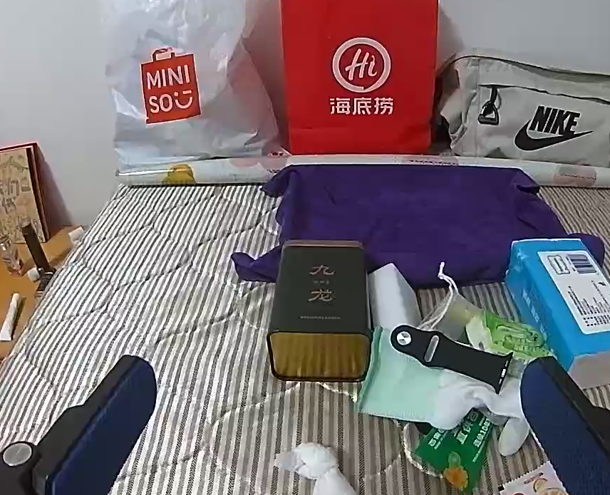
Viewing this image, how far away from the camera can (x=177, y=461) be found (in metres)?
0.301

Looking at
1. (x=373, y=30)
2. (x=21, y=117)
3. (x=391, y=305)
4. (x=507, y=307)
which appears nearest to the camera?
(x=391, y=305)

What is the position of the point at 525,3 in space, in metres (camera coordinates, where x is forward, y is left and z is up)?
(0.617, -0.384, 0.434)

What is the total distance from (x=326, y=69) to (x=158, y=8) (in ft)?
0.854

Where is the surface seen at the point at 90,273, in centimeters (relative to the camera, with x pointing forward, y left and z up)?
(48.5, 25.9, -3.2)

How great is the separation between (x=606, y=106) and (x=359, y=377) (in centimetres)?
61.3

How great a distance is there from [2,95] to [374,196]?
2.590 feet

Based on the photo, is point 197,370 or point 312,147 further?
point 312,147

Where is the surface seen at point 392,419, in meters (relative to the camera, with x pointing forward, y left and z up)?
(0.327, -0.068, -0.138)

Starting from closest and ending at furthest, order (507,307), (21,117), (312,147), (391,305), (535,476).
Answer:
(535,476) < (391,305) < (507,307) < (312,147) < (21,117)

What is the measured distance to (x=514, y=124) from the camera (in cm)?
60.1

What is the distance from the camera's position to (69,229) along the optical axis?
88.6cm

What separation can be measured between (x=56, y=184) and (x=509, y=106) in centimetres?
89.9

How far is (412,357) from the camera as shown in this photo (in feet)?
1.048

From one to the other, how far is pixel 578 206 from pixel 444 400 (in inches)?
17.87

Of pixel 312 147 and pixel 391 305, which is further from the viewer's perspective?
pixel 312 147

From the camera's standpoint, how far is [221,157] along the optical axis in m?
0.624

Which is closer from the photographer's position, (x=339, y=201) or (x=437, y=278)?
(x=437, y=278)

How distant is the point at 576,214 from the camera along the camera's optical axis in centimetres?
54.8

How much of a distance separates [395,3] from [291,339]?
482 millimetres

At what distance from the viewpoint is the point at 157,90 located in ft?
1.857

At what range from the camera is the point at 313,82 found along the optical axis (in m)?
0.615

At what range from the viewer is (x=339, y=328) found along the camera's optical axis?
12.80 inches
